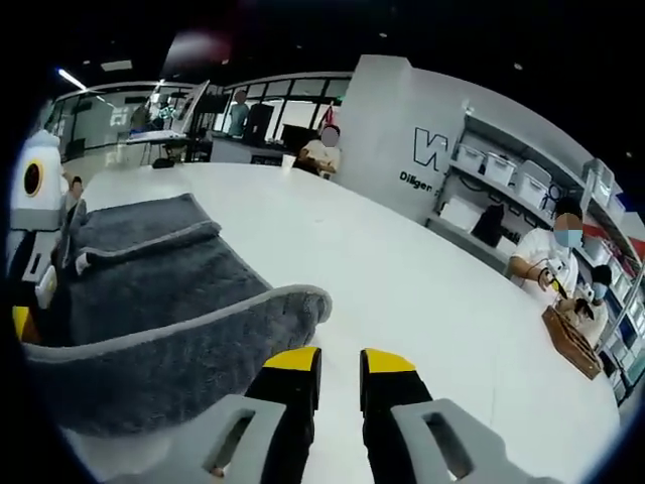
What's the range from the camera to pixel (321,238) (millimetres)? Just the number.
453
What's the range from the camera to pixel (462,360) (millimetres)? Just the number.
241
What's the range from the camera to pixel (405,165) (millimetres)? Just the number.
2494
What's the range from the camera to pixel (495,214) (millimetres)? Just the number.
1759
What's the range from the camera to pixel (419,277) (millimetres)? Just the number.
439
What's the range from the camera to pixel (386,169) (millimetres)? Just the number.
2628
